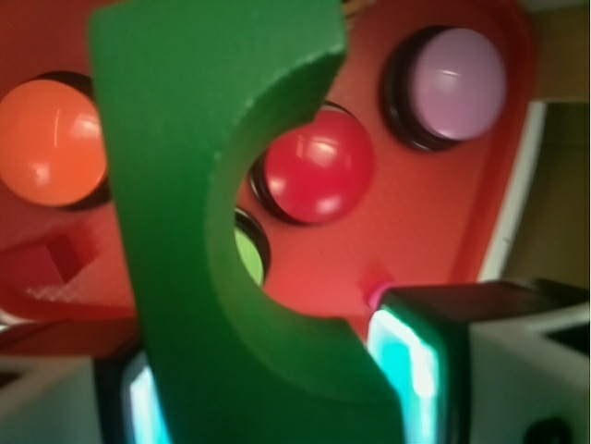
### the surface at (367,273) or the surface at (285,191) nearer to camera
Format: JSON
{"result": "surface at (285,191)"}

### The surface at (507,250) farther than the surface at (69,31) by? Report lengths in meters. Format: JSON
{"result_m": 0.091}

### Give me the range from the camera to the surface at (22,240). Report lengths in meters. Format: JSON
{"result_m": 0.194}

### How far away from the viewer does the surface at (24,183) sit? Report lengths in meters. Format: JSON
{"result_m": 0.160}

